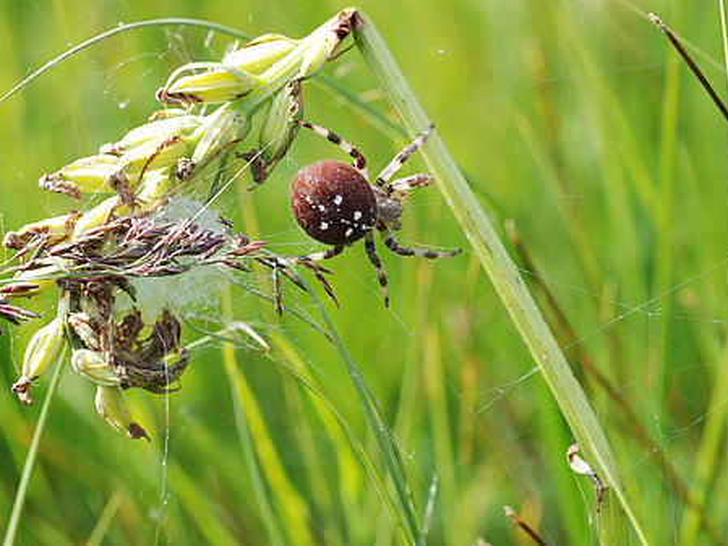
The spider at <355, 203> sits 21 cm from the camera.
